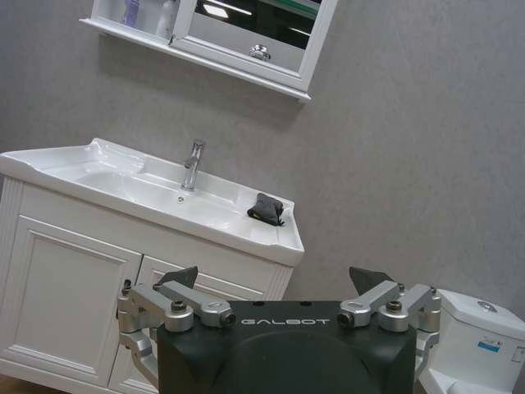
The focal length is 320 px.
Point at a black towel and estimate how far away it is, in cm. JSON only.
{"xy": [267, 209], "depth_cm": 109.5}
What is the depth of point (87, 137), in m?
1.20
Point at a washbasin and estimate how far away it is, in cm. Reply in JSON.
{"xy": [111, 176], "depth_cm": 106.3}
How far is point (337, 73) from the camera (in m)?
1.12
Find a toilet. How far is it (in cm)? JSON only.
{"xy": [477, 359], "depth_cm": 108.3}
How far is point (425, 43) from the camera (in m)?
1.09
